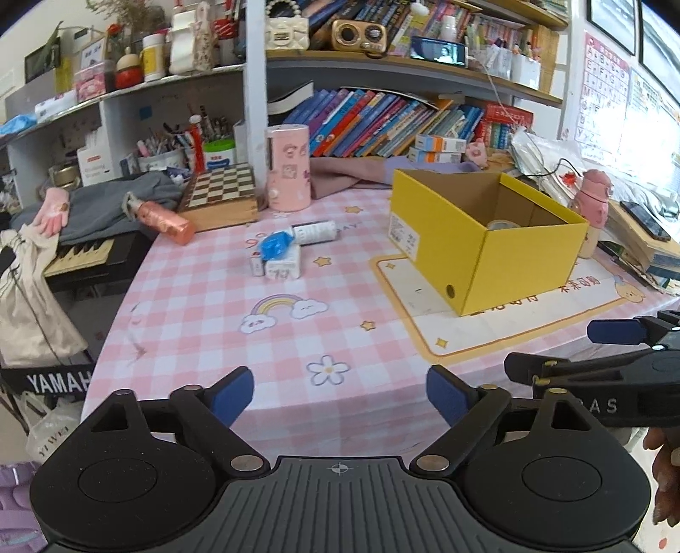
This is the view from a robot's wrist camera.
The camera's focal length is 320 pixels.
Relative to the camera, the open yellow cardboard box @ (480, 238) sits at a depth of 0.304 meters.
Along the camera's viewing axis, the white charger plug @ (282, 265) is 0.403 meters out.
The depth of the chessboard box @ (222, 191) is 0.557 meters.
